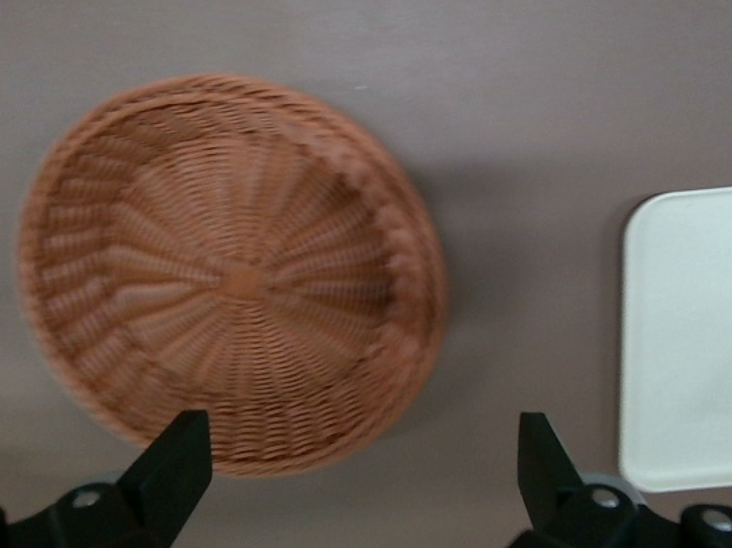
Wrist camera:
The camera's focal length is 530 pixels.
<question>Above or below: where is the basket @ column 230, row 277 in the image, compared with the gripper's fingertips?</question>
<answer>The basket @ column 230, row 277 appears above the gripper's fingertips in the image.</answer>
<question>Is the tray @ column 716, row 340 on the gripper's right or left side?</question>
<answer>Right, that's it.</answer>
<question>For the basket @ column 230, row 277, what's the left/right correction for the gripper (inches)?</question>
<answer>For the basket @ column 230, row 277: 4.8 in left.</answer>
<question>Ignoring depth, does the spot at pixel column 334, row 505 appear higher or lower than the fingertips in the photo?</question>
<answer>In the photo, the spot at pixel column 334, row 505 appears lower than the fingertips.</answer>
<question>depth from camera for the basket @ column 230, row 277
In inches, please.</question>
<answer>15.8 in, roughly.</answer>
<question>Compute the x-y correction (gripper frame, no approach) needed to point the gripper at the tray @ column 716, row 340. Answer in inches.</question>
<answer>Move 10.4 in right and 2.5 in down.</answer>
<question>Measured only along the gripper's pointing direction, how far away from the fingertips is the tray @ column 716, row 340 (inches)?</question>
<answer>Approx. 9.9 in.</answer>
